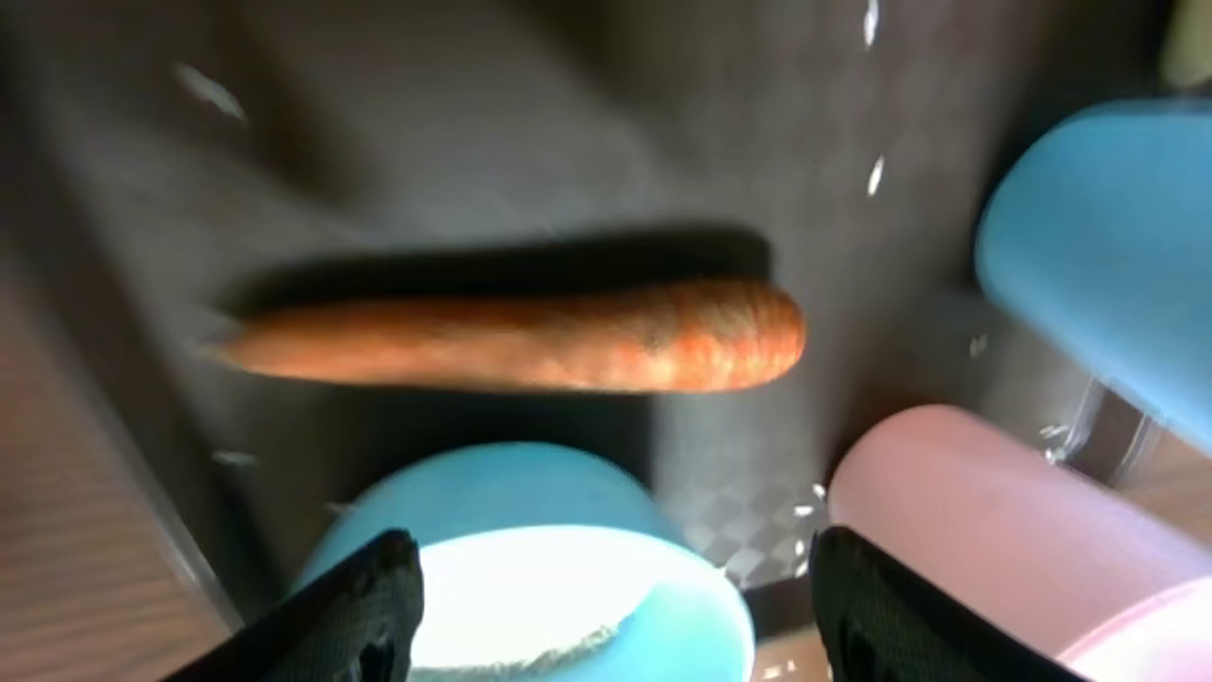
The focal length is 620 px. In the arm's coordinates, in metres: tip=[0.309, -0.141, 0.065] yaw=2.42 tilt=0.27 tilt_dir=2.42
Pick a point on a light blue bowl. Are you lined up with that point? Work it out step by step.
Light blue bowl: pixel (489, 491)
Going straight down, the gripper lands at: (534, 358)
Error right in the image ≈ -0.016 m
Error up in the image ≈ -0.014 m
Image right, in the arm's axes = (cos(yaw), sin(yaw)) = (cos(2.42), sin(2.42)) = (-0.751, 0.661)
Image up, in the arm's axes = (-sin(yaw), cos(yaw)) = (-0.661, -0.751)
Move = error right * image right + error up * image up = -0.016 * (-0.751, 0.661) + (-0.014) * (-0.661, -0.751) = (0.021, 0.000) m
New position = tip + move = (0.309, -0.141) + (0.021, 0.000) = (0.330, -0.141) m
Length of the move = sqrt(0.021^2 + 0.000^2) = 0.021 m
Lined up (within 0.02 m)? 0.021 >= 0.02, so no
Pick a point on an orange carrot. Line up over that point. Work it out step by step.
Orange carrot: pixel (705, 334)
Going straight down, the gripper lands at: (534, 358)
Error right in the image ≈ 0.033 m
Error up in the image ≈ 0.016 m
Image right, in the arm's axes = (cos(yaw), sin(yaw)) = (cos(2.42), sin(2.42)) = (-0.751, 0.661)
Image up, in the arm's axes = (-sin(yaw), cos(yaw)) = (-0.661, -0.751)
Move = error right * image right + error up * image up = 0.033 * (-0.751, 0.661) + 0.016 * (-0.661, -0.751) = (-0.035, 0.010) m
New position = tip + move = (0.309, -0.141) + (-0.035, 0.010) = (0.274, -0.131) m
Length of the move = sqrt((-0.035)^2 + 0.010^2) = 0.036 m
Lined up already (within 0.02 m)? 0.036 >= 0.02, so no
